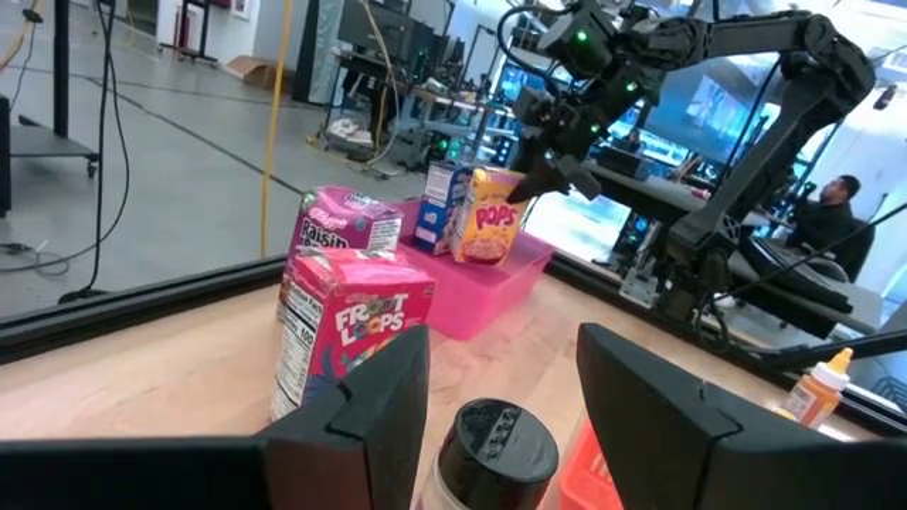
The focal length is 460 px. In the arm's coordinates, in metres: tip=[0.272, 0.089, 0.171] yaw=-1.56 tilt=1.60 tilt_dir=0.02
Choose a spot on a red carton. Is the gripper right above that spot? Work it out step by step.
Red carton: at (347, 333)
Going straight down, the gripper lands: below the image
Gap right in the image ≈ -0.046 m
Gap up in the image ≈ 0.127 m
Image right, in the arm's axes = (cos(yaw), sin(yaw)) = (cos(-1.56), sin(-1.56)) = (0.011, -1.000)
Image up, in the arm's axes = (-sin(yaw), cos(yaw)) = (1.000, 0.011)
Move = gap right × image right + gap up × image up = -0.046 × (0.011, -1.000) + 0.127 × (1.000, 0.011) = (0.126, 0.047) m
Goal = tip + move = (0.272, 0.089) + (0.126, 0.047) = (0.398, 0.136) m
Distance to move = √(0.126² + 0.047²) = 0.134 m
Lined up (within 0.02 m)? 0.134 ≥ 0.02, so no
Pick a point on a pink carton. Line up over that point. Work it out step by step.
Pink carton: at (347, 218)
Going straight down, the gripper lands: below the image
Gap right in the image ≈ -0.079 m
Gap up in the image ≈ 0.232 m
Image right, in the arm's axes = (cos(yaw), sin(yaw)) = (cos(-1.56), sin(-1.56)) = (0.011, -1.000)
Image up, in the arm's axes = (-sin(yaw), cos(yaw)) = (1.000, 0.011)
Move = gap right × image right + gap up × image up = -0.079 × (0.011, -1.000) + 0.232 × (1.000, 0.011) = (0.231, 0.082) m
Goal = tip + move = (0.272, 0.089) + (0.231, 0.082) = (0.503, 0.171) m
Distance to move = √(0.231² + 0.082²) = 0.245 m
Lined up before the move (within 0.02 m)? 0.245 ≥ 0.02, so no
